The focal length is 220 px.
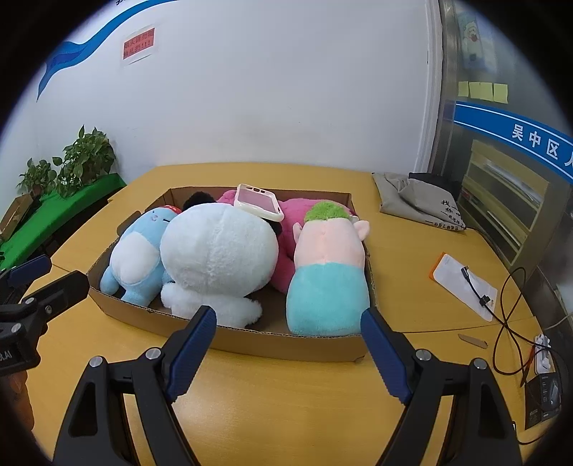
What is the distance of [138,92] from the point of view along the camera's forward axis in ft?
2.398

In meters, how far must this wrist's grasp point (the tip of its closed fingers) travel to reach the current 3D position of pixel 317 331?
0.099

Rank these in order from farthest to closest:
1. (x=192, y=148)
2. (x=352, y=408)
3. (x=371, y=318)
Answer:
(x=192, y=148) > (x=352, y=408) > (x=371, y=318)

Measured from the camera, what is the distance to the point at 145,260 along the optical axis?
28.6 centimetres

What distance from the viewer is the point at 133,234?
0.298 metres

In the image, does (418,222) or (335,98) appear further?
(335,98)

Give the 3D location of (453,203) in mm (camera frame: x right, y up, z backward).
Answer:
(580, 156, -604)

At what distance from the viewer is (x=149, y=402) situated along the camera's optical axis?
0.047 m

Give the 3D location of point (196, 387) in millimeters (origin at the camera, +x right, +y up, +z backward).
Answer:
(-118, -180, -226)

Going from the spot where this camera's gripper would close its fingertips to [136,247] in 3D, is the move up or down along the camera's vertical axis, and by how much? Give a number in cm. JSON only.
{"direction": "up", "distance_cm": 3.7}

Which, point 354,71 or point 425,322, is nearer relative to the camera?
point 425,322

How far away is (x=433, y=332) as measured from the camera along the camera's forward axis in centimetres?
28.9

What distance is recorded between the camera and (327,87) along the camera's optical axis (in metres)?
0.716

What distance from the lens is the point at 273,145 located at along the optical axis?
0.902 meters

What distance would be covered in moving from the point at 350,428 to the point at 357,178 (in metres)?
0.835

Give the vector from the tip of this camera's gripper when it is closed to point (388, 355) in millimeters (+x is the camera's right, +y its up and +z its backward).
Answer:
(42, -9, 50)

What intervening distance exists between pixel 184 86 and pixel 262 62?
377 millimetres

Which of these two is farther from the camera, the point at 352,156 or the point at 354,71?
the point at 352,156

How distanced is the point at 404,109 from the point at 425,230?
1.920ft

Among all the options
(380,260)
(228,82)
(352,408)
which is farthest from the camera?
(228,82)

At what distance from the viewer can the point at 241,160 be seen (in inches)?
37.74

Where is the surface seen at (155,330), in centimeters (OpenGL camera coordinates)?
(-19.4, -12.2, -26.7)

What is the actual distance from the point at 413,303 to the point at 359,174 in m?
0.690

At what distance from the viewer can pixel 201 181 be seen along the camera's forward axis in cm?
77.7

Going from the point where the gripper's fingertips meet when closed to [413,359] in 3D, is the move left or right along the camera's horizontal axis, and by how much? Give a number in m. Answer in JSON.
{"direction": "right", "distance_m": 0.048}

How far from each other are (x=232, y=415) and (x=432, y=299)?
1.252ft

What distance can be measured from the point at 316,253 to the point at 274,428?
21.7 cm
